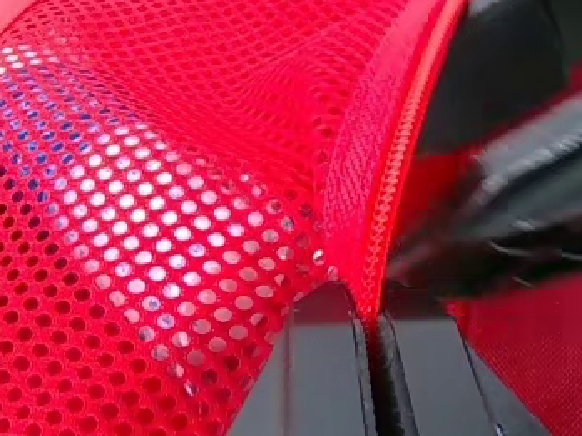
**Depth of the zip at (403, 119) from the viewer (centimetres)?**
9.9 centimetres.

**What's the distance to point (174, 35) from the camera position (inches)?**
The camera is 6.3 inches from point (174, 35).

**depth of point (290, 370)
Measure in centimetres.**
Approximately 7.0 centimetres.

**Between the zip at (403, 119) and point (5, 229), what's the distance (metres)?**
That's roughly 0.080 metres.

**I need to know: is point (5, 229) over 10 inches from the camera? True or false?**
False.

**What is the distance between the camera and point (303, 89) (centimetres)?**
13.7 centimetres.

